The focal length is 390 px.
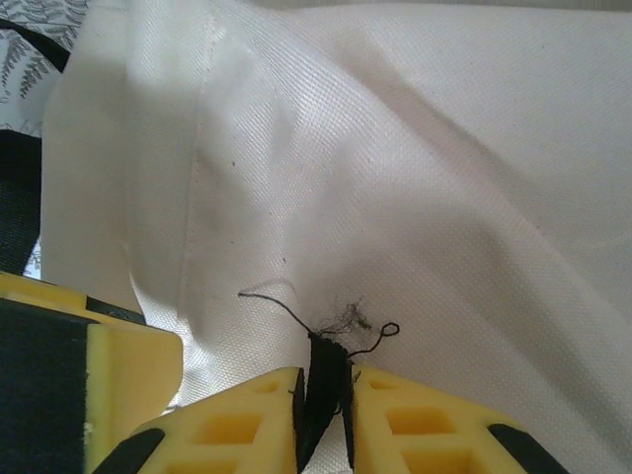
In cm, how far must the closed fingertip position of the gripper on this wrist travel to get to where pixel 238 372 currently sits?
5.0

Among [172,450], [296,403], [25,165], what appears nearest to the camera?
[172,450]

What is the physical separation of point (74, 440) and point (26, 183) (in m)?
0.182

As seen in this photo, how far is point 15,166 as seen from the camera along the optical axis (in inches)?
7.87

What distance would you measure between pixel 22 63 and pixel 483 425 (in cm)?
26.5

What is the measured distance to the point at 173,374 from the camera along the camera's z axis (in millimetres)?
101

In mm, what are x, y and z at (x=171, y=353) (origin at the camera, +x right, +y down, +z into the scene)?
(-38, 30, 100)

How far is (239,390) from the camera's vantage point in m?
0.076

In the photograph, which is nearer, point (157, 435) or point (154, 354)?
point (157, 435)

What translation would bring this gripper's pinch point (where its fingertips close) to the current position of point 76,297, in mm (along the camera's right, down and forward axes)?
(-80, -16, 31)

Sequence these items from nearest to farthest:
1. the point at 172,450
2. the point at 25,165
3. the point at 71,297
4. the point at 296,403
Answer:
the point at 172,450 < the point at 296,403 < the point at 71,297 < the point at 25,165

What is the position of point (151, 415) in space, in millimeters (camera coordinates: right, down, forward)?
(-39, 42, 89)

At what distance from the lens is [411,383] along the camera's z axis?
7.7 centimetres

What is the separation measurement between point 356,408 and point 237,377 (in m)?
0.073

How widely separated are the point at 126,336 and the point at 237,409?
28mm

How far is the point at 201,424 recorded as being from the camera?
0.065 m

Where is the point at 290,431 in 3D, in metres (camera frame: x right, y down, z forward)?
(-0.005, 0.034, 0.066)

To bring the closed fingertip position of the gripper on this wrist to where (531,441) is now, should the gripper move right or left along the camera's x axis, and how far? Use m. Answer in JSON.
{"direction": "right", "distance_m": 0.031}

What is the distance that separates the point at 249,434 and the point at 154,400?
1.26 inches

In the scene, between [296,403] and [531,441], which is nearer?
[531,441]

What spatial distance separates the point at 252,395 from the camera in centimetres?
7.4

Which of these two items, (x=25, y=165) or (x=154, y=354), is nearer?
(x=154, y=354)

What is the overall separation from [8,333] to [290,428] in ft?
0.163

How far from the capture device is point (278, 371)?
0.278 feet

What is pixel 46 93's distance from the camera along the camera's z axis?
0.669 feet

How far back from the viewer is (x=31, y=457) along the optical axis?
66mm

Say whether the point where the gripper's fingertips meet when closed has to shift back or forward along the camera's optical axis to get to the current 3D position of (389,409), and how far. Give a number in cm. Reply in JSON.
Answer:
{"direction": "back", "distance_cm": 2.4}
